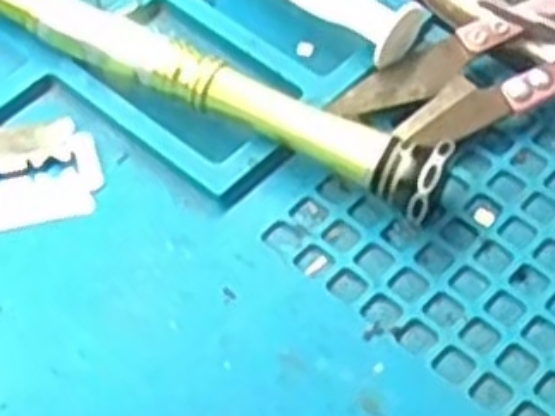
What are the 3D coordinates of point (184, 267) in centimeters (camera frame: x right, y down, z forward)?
(-1.7, 1.1, 21.3)

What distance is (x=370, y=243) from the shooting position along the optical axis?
0.22 meters

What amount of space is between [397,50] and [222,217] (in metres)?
0.05

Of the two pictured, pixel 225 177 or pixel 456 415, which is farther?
pixel 225 177

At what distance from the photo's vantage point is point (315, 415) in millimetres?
197

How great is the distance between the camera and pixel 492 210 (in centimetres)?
22.6

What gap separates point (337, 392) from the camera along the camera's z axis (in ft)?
0.66

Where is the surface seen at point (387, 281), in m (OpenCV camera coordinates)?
(0.020, 0.014, 0.215)

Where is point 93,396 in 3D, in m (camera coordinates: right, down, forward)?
(-0.032, 0.032, 0.196)

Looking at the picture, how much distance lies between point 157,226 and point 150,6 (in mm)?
58

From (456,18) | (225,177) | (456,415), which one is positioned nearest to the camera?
(456,415)

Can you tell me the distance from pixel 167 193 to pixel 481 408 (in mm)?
72

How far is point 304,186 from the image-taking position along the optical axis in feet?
0.74

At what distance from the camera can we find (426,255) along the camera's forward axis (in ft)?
0.72

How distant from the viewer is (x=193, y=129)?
229 millimetres

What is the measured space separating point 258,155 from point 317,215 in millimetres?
16

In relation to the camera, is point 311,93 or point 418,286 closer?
point 418,286

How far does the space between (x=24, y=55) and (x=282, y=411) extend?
3.76 inches

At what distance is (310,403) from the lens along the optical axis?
0.651ft

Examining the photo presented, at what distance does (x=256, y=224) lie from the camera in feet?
0.72

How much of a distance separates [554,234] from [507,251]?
0.01 m

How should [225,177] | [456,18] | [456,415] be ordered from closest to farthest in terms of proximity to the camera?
[456,415] < [225,177] < [456,18]
